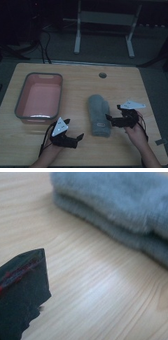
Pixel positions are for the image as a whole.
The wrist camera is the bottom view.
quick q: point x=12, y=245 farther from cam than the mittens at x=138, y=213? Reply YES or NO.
YES
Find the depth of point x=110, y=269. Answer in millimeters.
174
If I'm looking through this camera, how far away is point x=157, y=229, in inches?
6.5
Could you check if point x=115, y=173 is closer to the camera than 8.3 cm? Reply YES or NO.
NO
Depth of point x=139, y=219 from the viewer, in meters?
0.170
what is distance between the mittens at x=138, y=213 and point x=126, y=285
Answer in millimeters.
72
